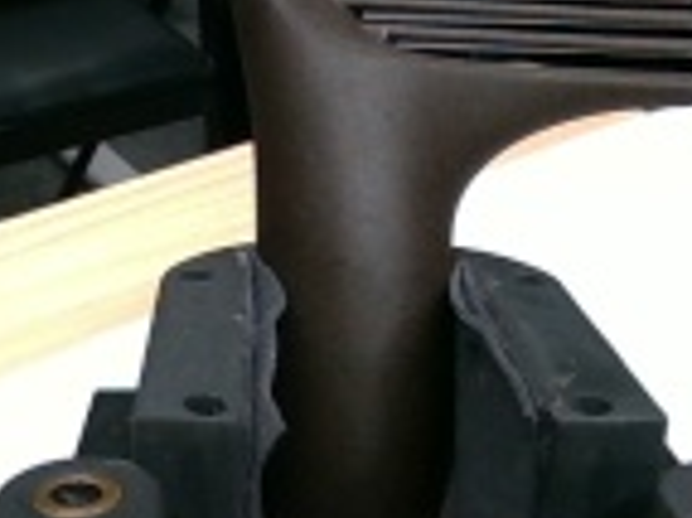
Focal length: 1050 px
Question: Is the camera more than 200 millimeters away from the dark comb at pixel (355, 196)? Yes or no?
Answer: no

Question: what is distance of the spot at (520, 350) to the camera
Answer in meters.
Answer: 0.090 meters from the camera.

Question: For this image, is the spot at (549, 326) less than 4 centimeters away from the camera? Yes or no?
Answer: no

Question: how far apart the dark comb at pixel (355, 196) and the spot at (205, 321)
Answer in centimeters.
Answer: Straight line: 2.0 centimeters.

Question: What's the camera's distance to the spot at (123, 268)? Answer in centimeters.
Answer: The camera is 35.6 centimeters from the spot at (123, 268).

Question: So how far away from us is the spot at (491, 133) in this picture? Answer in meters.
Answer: That's 0.106 meters.

